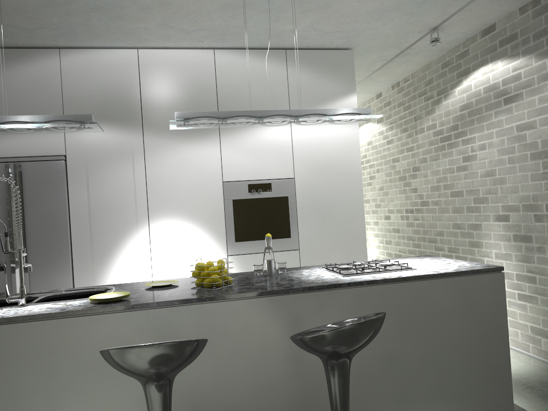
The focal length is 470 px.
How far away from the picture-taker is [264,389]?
2.60 metres

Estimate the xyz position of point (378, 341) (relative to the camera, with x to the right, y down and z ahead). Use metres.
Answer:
(0.60, 0.79, 2.74)

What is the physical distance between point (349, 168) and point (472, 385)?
242cm

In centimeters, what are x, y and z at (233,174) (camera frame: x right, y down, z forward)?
(-38, -30, 451)

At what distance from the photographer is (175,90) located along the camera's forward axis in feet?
14.5

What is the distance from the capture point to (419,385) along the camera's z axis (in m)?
2.79

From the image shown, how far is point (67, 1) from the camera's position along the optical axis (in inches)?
133

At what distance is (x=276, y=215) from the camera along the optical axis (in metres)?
4.58

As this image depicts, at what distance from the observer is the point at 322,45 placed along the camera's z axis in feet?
15.3

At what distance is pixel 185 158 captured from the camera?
4.42 metres

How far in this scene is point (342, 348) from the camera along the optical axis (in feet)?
6.69

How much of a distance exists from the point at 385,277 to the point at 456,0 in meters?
2.43

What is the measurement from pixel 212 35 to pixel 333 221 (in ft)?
6.78

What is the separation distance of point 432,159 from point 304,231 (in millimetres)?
1942

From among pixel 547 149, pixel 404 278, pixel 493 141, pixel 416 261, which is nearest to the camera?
pixel 404 278

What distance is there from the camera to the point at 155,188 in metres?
4.36

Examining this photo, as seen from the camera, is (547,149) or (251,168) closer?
(547,149)

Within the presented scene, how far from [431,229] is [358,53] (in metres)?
2.22

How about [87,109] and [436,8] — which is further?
[87,109]

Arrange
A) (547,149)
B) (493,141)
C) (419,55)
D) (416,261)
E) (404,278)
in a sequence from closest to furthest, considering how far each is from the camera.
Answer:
(404,278), (416,261), (547,149), (493,141), (419,55)

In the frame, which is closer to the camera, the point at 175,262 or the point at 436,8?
the point at 436,8

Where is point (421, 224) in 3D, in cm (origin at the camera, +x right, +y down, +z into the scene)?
(182, 23, 586)

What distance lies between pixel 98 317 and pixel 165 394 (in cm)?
63
